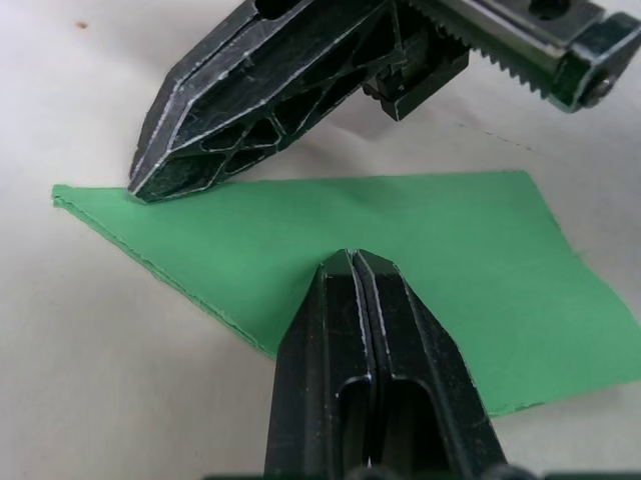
Q1. How far is pixel (479, 206) from where the picture was taken? No need to be exact.
A1. Somewhere near 13 cm.

Q2. How far is pixel (265, 332) from me, looking through this camera? No need to be exact.
A2. 9 cm, roughly.

Q3. Which one's nearer, pixel (368, 180) or pixel (555, 443)?
A3. Pixel (555, 443) is the nearer one.

Q4. Can you tell how far pixel (238, 340) is from the camera? No need to be exact.
A4. I'd say 9 cm.

Q5. How far does pixel (413, 264) lie from the point of view of this shot? No need to be exact.
A5. That's 11 cm.

Q6. How far does pixel (366, 15) sit from pixel (413, 264)? No need to be exact.
A6. Looks like 6 cm.

